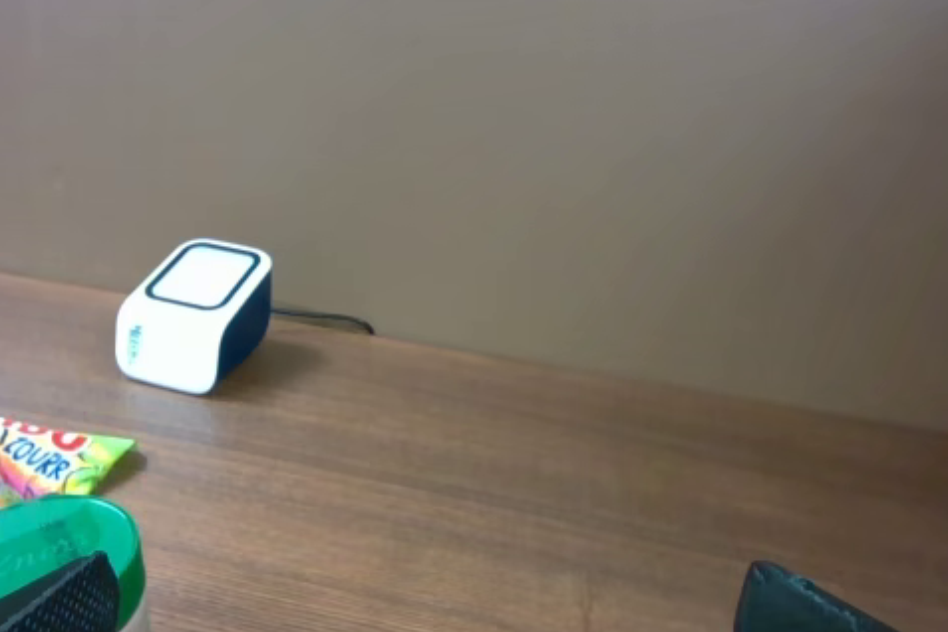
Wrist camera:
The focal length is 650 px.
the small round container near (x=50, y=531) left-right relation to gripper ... Left
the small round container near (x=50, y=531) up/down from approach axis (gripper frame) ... Down 0.087 m
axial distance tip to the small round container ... 0.115 m
